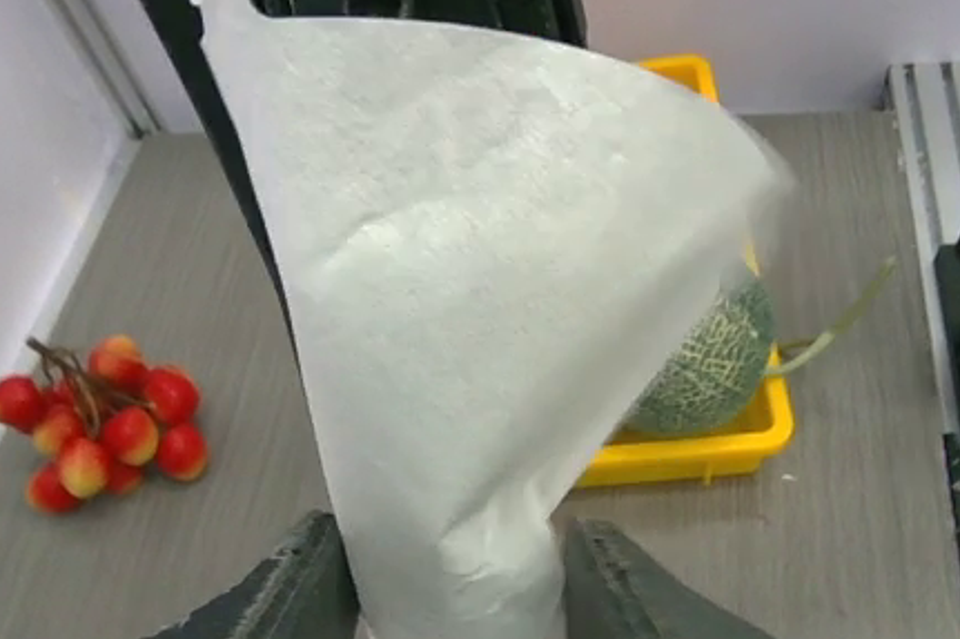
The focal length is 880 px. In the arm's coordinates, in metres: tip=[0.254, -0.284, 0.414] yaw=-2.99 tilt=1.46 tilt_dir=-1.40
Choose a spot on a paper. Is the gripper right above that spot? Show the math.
Paper: pixel (511, 217)
Where the gripper would land: (461, 534)
Offset right in the image ≈ 0.017 m
Offset up in the image ≈ 0.022 m
Image right, in the arm's axes = (cos(yaw), sin(yaw)) = (cos(-2.99), sin(-2.99)) = (-0.989, -0.151)
Image up, in the arm's axes = (-sin(yaw), cos(yaw)) = (0.151, -0.989)
Move = offset right × image right + offset up × image up = 0.017 × (-0.989, -0.151) + 0.022 × (0.151, -0.989) = (-0.013, -0.024) m
New position = tip + move = (0.254, -0.284) + (-0.013, -0.024) = (0.241, -0.308) m
Length of the move = √((-0.013)² + (-0.024)²) = 0.027 m
Lined up (within 0.02 m)? 0.027 ≥ 0.02, so no
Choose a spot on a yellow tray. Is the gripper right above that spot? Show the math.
Yellow tray: pixel (733, 450)
Where the gripper would land: (461, 534)
Offset right in the image ≈ 0.096 m
Offset up in the image ≈ 0.208 m
Image right, in the arm's axes = (cos(yaw), sin(yaw)) = (cos(-2.99), sin(-2.99)) = (-0.989, -0.151)
Image up, in the arm's axes = (-sin(yaw), cos(yaw)) = (0.151, -0.989)
Move = offset right × image right + offset up × image up = 0.096 × (-0.989, -0.151) + 0.208 × (0.151, -0.989) = (-0.064, -0.220) m
New position = tip + move = (0.254, -0.284) + (-0.064, -0.220) = (0.190, -0.504) m
Length of the move = √((-0.064)² + (-0.220)²) = 0.229 m
Lined up (within 0.02 m)? 0.229 ≥ 0.02, so no
